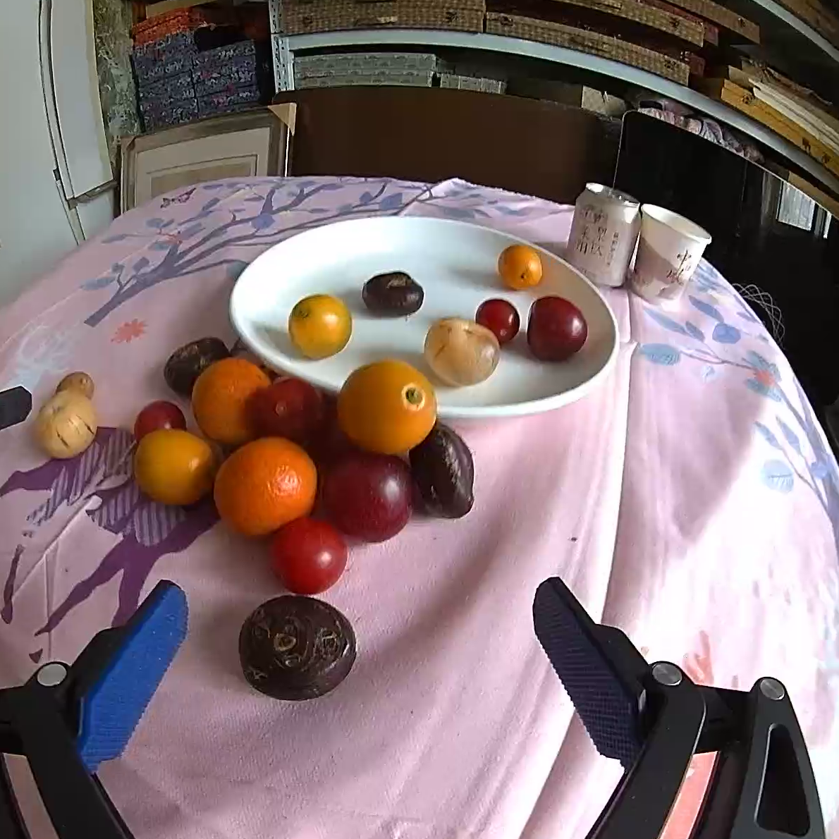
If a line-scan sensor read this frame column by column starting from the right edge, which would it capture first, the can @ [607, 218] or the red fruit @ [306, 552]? the can
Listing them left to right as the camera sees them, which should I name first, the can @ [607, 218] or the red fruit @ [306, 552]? the red fruit
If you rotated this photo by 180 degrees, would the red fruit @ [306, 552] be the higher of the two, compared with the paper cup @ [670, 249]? yes
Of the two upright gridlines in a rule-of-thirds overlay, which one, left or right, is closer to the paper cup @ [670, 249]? right
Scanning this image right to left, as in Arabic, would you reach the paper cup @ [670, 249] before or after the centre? before
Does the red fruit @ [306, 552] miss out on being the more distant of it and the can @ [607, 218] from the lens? yes
